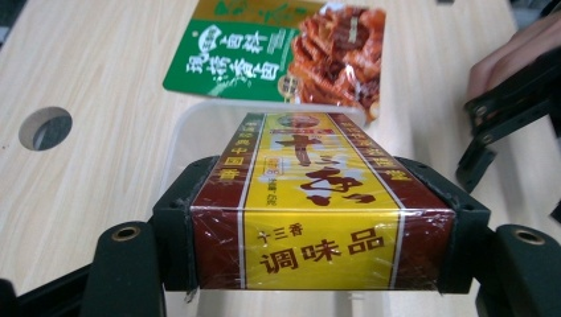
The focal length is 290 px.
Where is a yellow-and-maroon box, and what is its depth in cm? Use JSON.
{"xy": [318, 218], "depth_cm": 6.7}
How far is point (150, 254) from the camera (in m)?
0.060
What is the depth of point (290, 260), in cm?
7.0
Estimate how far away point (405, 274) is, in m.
0.072
